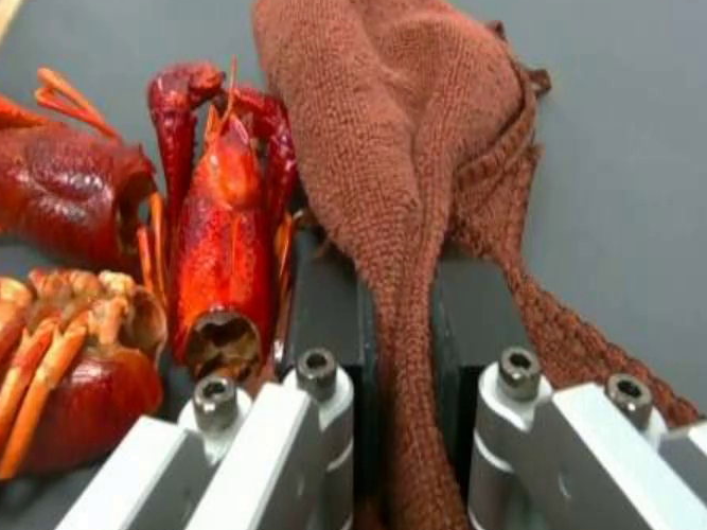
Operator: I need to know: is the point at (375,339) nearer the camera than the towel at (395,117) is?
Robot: Yep.
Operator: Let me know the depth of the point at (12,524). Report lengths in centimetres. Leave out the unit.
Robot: 11.2
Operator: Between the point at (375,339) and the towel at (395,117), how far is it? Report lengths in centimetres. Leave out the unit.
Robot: 4.6
